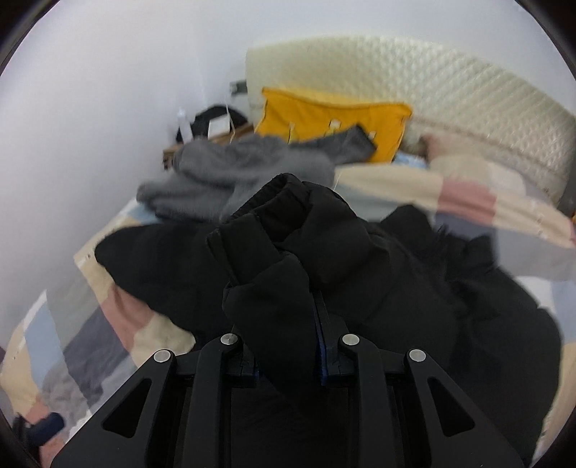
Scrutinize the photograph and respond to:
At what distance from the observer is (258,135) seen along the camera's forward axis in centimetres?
69.9

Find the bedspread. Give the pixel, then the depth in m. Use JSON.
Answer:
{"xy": [107, 324], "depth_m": 0.295}

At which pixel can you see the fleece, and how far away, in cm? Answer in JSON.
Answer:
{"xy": [244, 166], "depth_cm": 57.2}

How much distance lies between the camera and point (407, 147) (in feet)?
2.477

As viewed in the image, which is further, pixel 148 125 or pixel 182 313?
pixel 148 125

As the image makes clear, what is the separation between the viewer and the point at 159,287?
0.308 meters

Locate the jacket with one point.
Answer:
[274, 252]

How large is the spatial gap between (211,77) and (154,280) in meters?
1.371

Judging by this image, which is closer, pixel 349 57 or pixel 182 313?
pixel 182 313

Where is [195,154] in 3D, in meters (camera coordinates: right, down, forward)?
(-0.269, -0.251, 0.585)

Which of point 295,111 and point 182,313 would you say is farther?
point 295,111

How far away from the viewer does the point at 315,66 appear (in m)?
0.731

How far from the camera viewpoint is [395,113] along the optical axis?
2.042ft

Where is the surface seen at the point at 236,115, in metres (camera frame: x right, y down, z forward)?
(-0.292, -0.733, 1.134)

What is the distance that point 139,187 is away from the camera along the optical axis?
0.527 metres

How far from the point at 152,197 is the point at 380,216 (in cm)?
57.5

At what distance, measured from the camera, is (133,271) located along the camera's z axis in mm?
329

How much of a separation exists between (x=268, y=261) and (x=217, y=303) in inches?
8.73

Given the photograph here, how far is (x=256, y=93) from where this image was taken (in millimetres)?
929

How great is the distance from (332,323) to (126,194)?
1301mm
